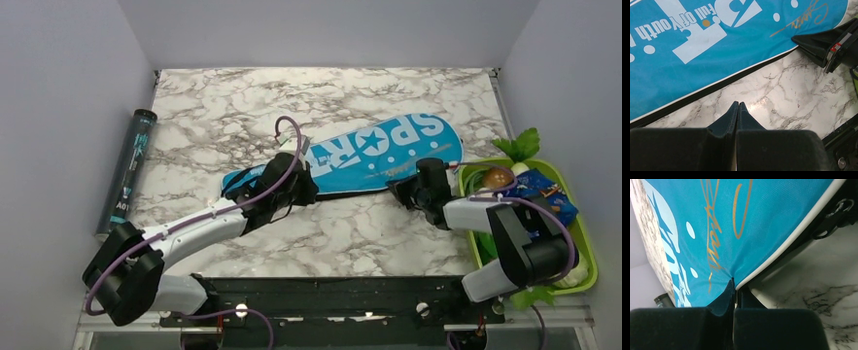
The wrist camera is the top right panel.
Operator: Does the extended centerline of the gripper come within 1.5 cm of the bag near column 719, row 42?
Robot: no
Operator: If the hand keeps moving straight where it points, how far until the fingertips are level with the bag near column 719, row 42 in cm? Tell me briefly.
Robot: Roughly 11.5 cm ahead of the tips.
